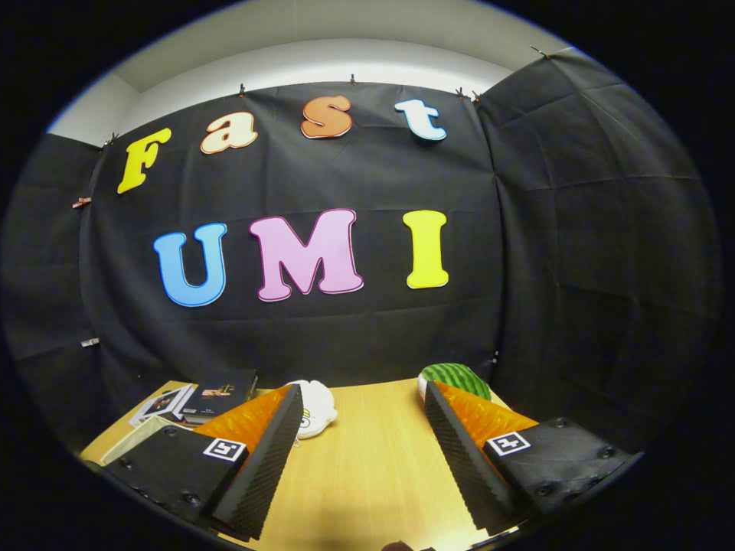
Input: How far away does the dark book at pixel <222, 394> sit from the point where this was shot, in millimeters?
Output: It's about 475mm away.
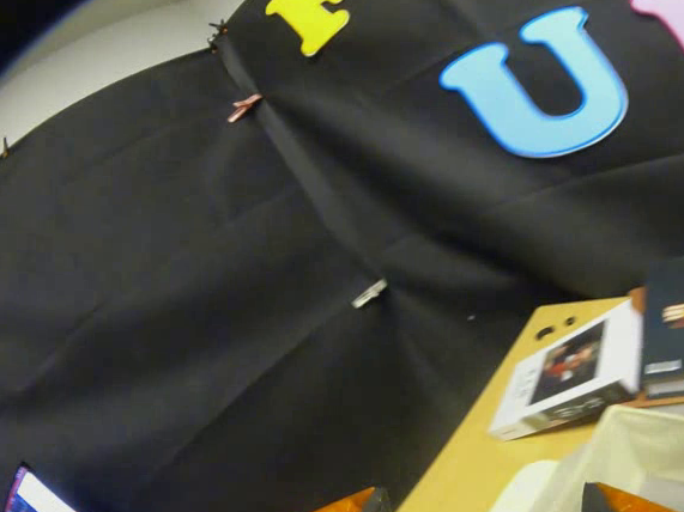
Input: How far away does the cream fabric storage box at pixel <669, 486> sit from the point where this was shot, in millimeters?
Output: It's about 216mm away.
